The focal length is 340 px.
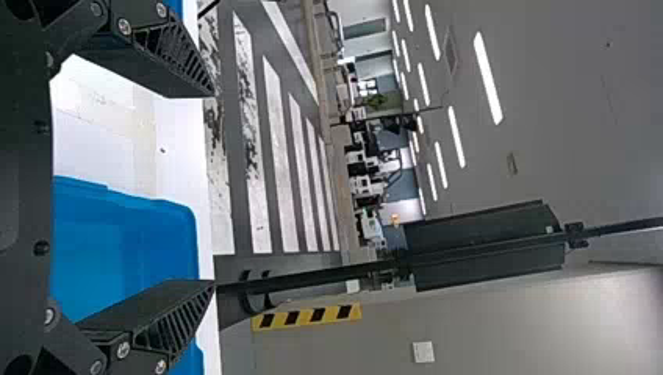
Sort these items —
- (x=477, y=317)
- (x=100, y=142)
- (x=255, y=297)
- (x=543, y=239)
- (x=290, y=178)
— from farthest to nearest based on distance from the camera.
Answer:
(x=290, y=178), (x=255, y=297), (x=477, y=317), (x=543, y=239), (x=100, y=142)

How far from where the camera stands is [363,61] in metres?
8.187

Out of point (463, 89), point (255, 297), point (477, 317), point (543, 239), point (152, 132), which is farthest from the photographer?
point (463, 89)

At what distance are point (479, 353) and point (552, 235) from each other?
105.1 cm

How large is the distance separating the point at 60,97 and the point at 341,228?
6.986 metres

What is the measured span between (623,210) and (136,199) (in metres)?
2.991

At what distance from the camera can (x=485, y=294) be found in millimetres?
2197

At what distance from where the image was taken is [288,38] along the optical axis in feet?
17.681

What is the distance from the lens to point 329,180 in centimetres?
681.0

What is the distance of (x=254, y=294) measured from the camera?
251.2cm

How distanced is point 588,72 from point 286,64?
3682 millimetres

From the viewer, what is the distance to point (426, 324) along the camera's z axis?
2.229 metres

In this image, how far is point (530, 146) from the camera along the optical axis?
3.663m

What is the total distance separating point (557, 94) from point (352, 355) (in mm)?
2769

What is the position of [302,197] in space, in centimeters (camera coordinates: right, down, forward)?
(-45.3, 15.5, 451.1)

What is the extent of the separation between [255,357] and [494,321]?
5.371ft

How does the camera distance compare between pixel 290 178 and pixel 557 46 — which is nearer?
pixel 557 46

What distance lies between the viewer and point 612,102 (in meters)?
2.308

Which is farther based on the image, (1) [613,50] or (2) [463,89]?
(2) [463,89]

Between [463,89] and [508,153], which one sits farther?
[463,89]

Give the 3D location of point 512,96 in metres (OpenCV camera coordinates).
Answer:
(2.028, -1.042, 3.906)

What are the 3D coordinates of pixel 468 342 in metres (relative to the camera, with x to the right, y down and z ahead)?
(0.842, 1.007, 2.159)

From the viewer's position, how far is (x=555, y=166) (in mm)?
3203
